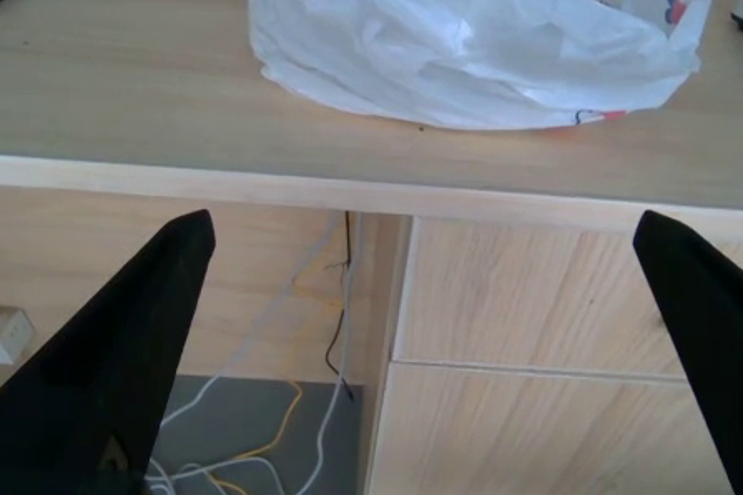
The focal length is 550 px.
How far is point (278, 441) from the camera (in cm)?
112.1
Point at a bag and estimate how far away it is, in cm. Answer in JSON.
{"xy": [461, 34], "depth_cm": 23.1}
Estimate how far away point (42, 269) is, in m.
0.971
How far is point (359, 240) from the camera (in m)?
0.918
